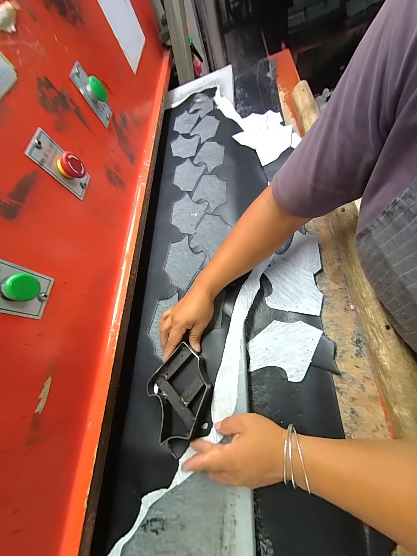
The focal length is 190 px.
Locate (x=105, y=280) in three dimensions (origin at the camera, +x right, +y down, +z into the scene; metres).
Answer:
(-0.203, 0.004, 0.380)

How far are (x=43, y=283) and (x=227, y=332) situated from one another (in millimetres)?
302

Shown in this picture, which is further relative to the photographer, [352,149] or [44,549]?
[44,549]

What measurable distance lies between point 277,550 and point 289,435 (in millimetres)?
170

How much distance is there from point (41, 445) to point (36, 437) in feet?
0.049

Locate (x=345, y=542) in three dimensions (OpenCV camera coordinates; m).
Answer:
(0.173, 0.333, 0.244)

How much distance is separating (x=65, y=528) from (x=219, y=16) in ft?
7.767

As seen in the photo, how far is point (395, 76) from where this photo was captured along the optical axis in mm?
146

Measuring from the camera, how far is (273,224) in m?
0.336

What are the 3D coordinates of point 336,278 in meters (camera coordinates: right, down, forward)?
(0.242, 0.002, 0.366)

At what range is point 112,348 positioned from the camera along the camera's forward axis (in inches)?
13.94

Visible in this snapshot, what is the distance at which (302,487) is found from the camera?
0.237m

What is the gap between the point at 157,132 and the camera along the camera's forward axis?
1.999ft

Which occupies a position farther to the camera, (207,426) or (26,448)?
(207,426)

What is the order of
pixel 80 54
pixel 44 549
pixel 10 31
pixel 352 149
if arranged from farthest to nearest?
1. pixel 80 54
2. pixel 10 31
3. pixel 44 549
4. pixel 352 149

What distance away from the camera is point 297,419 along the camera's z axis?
315 millimetres

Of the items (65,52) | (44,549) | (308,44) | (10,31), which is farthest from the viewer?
(308,44)

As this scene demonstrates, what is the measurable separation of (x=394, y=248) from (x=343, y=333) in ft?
0.648

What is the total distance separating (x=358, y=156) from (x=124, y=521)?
1.938ft

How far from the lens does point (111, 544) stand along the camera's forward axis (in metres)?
0.296

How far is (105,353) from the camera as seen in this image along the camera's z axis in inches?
13.74

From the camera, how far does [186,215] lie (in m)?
0.522
